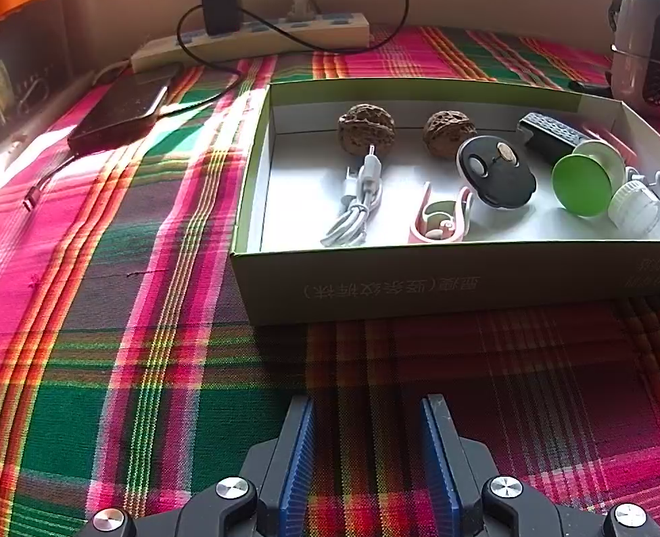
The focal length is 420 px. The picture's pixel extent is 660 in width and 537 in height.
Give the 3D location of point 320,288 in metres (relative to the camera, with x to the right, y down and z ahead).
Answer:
(-0.003, 0.007, 0.136)

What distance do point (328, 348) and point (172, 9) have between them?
0.520m

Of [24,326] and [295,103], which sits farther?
[295,103]

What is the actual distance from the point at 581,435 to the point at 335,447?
8.2 centimetres

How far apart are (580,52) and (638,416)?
0.547 metres

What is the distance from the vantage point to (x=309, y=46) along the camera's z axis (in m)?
0.373

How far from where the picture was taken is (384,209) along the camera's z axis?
19.3 centimetres

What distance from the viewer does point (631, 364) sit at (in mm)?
128

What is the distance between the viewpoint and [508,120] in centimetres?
24.0

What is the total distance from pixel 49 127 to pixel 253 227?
1.080ft

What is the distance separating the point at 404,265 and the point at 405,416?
0.048m

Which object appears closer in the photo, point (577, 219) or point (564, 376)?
point (564, 376)

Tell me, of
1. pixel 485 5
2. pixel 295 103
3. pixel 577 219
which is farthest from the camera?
pixel 485 5

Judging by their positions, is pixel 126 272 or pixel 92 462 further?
pixel 126 272

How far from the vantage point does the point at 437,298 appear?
0.142 meters

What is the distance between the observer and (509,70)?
0.355 meters

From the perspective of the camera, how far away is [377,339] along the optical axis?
14.5 cm

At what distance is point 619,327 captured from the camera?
0.460ft

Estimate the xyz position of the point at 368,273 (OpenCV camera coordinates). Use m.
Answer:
(0.012, 0.002, 0.131)

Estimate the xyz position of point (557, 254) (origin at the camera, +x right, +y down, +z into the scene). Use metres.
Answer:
(0.077, -0.006, 0.127)

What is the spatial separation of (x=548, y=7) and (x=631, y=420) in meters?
0.566

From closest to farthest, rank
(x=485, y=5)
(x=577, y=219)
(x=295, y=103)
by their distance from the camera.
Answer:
(x=577, y=219) < (x=295, y=103) < (x=485, y=5)

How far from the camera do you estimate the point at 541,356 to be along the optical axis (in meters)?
0.135
